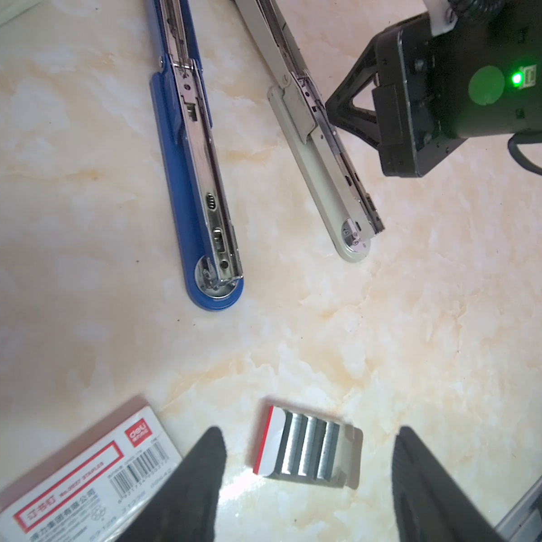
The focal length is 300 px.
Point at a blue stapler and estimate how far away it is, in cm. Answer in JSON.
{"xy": [206, 232], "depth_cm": 18.3}
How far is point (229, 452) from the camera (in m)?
0.192
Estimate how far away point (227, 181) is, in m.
0.223
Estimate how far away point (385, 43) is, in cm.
14.1
